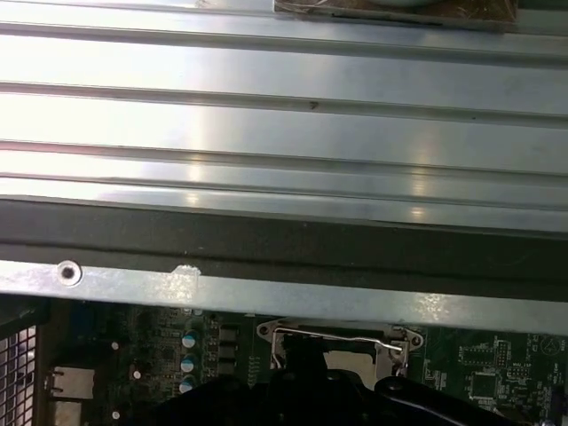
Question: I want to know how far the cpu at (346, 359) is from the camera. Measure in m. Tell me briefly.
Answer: Depth: 0.212 m.

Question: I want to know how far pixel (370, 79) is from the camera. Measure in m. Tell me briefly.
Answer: Depth: 0.240 m.

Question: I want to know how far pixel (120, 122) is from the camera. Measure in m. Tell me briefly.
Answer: Depth: 0.236 m.

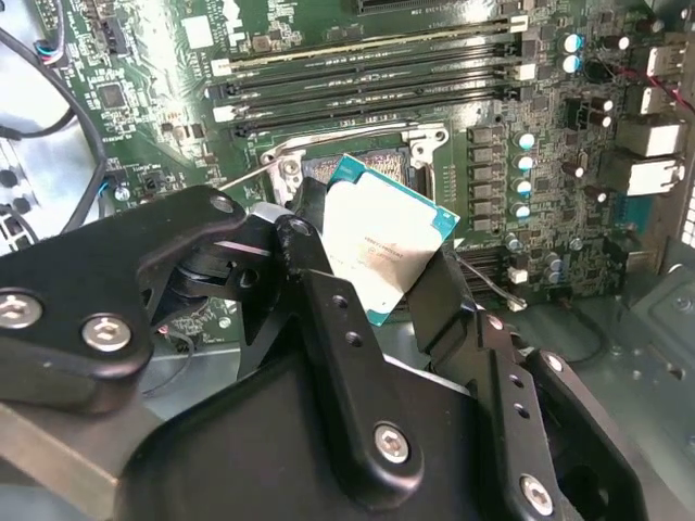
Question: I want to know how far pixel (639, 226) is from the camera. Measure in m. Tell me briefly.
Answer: Depth: 0.251 m.

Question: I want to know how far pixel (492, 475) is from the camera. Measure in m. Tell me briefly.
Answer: Depth: 0.070 m.

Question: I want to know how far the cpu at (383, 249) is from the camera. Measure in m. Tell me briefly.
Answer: Depth: 0.146 m.

